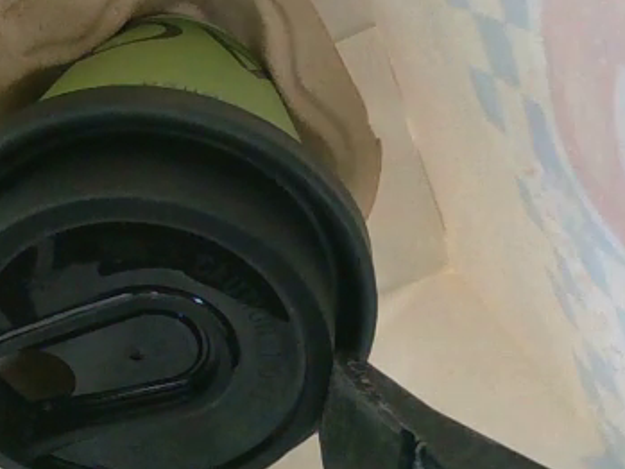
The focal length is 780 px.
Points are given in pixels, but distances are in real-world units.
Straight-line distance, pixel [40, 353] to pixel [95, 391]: 13 millimetres.
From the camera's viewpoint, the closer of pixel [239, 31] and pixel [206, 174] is pixel [206, 174].
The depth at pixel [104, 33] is 195 millimetres.
